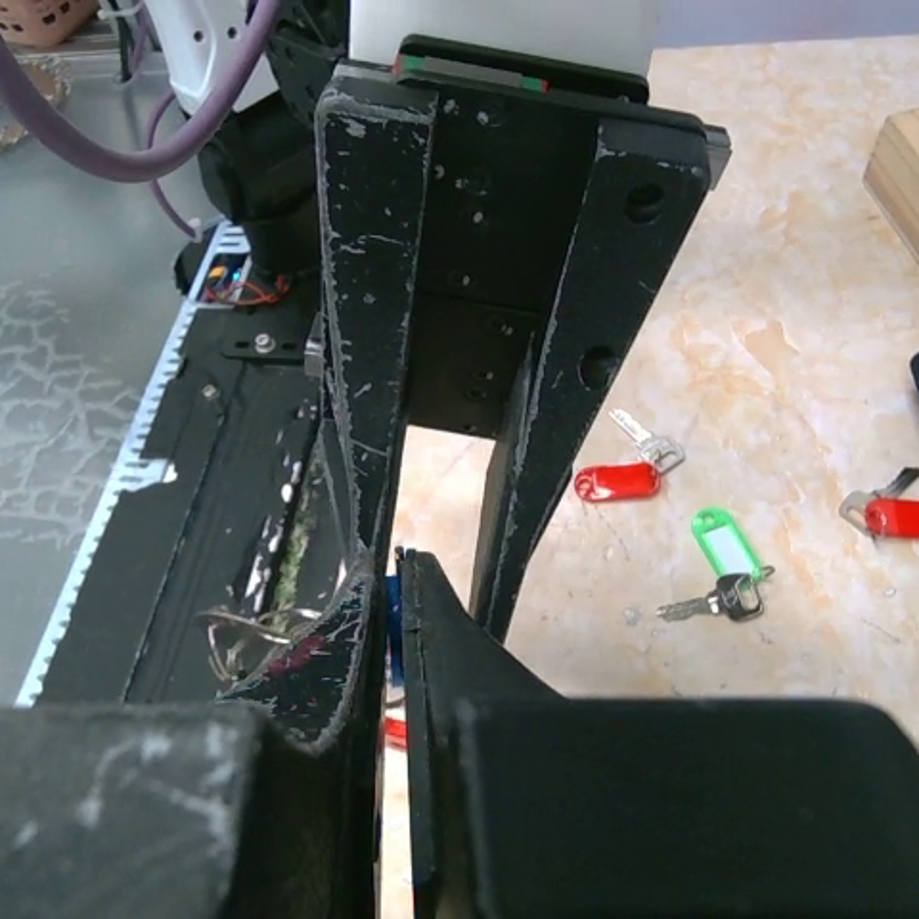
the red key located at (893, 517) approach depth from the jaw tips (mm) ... 150
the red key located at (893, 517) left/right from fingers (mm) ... 253 right
